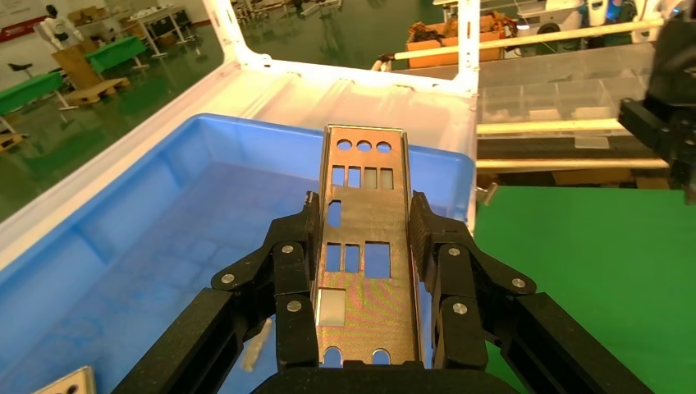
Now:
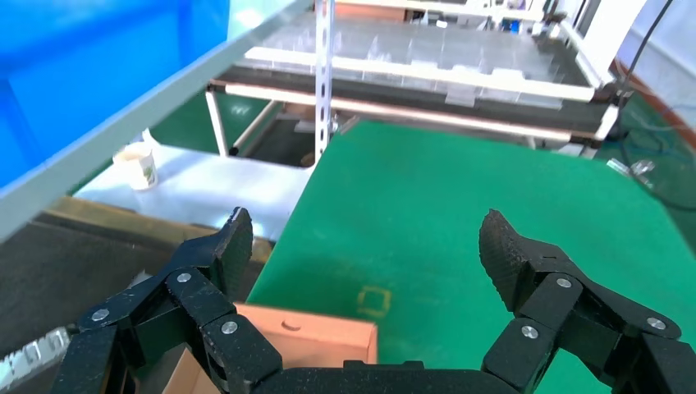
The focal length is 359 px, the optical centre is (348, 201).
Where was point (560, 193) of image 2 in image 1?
out of view
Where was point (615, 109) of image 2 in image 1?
out of view
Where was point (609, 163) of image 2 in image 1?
out of view
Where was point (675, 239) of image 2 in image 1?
out of view
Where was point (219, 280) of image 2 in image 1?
on the gripper
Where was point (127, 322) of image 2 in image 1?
on the gripper
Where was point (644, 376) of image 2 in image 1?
on the gripper
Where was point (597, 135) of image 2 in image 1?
out of view
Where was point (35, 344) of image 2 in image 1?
out of view
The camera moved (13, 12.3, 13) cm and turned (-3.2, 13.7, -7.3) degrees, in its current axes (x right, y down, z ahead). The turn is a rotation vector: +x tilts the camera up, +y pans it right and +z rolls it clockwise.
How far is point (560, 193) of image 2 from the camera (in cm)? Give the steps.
Same point in image 1: out of view, so can't triangulate
Estimated depth ≈ 62.6 cm
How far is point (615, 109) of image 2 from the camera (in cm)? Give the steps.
Same point in image 1: out of view, so can't triangulate
Estimated depth ≈ 82.2 cm
